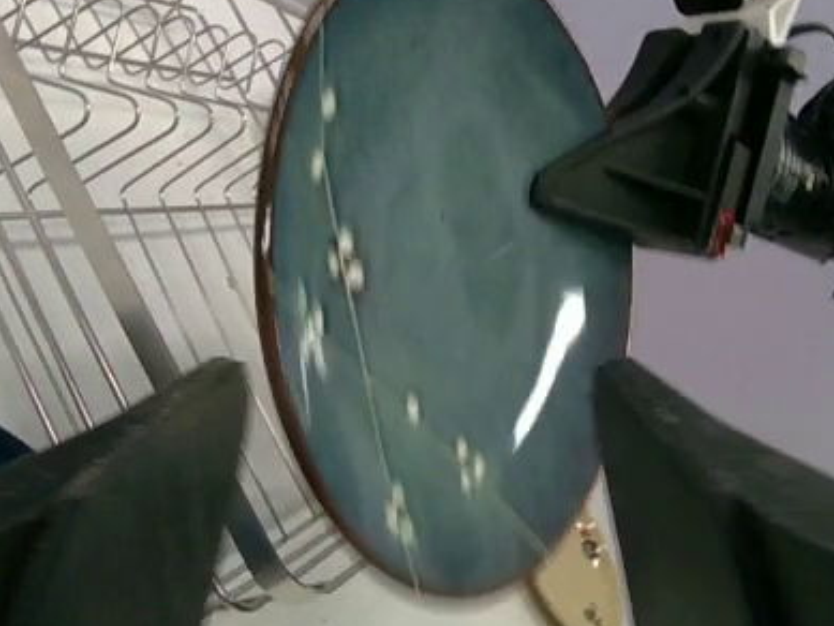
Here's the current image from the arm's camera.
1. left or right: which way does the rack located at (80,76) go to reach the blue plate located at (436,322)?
Right
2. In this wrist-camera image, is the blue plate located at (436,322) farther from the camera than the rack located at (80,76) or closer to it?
Closer
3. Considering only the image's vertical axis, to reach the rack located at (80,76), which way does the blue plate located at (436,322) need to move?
Up
